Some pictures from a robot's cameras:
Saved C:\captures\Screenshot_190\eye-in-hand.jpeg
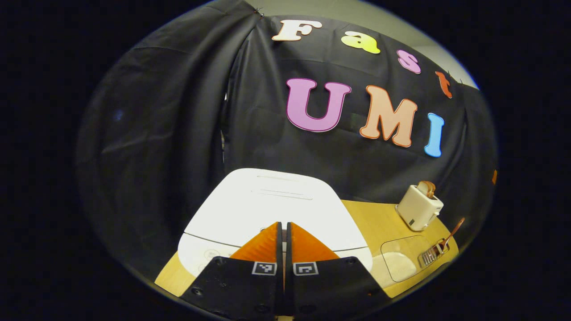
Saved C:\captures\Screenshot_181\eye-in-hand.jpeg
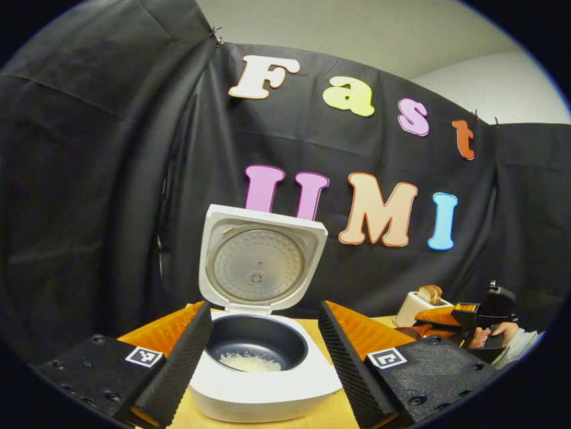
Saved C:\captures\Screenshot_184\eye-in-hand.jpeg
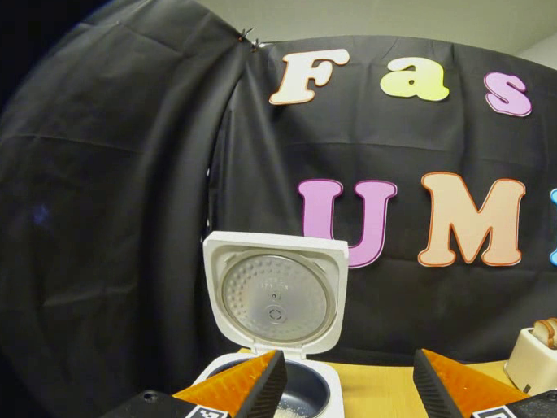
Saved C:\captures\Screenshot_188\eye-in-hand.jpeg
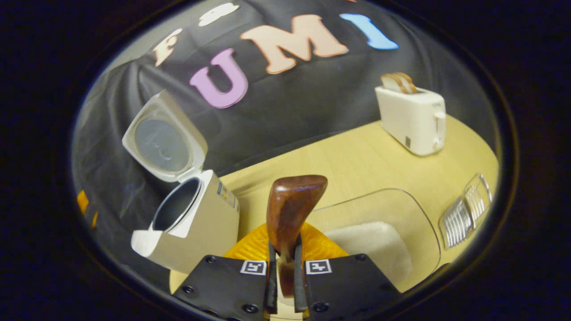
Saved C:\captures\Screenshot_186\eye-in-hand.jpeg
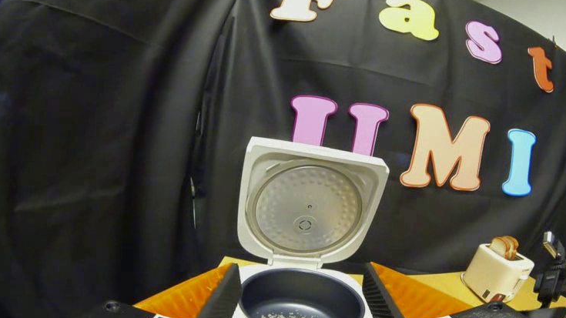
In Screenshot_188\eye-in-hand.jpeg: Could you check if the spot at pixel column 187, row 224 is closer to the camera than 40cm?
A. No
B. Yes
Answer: B
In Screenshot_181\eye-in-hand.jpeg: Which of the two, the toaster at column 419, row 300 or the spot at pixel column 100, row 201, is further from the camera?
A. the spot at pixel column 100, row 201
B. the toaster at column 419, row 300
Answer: B
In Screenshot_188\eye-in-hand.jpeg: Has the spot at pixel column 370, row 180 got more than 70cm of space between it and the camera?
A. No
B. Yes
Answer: A
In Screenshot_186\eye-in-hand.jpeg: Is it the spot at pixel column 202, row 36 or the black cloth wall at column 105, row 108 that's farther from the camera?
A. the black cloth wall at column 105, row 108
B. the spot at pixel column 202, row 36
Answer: B
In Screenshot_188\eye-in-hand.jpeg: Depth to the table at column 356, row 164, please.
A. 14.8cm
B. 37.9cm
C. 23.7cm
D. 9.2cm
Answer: B
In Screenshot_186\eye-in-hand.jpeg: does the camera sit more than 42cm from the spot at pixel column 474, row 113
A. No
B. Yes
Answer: B
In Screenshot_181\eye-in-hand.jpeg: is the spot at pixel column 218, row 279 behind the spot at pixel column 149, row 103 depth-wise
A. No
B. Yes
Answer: A
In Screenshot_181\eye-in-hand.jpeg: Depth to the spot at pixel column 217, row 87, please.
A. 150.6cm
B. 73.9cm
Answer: B
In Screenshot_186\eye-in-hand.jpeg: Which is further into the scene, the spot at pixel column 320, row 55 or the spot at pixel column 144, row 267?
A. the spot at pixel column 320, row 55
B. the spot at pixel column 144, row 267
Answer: A
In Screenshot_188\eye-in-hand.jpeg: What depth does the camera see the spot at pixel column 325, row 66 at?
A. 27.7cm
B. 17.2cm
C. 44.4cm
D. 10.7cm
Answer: C
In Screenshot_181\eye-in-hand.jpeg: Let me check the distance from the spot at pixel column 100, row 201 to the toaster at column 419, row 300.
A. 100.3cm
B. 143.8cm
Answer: A
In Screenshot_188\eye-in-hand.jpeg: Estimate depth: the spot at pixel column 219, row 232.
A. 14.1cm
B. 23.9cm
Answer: B
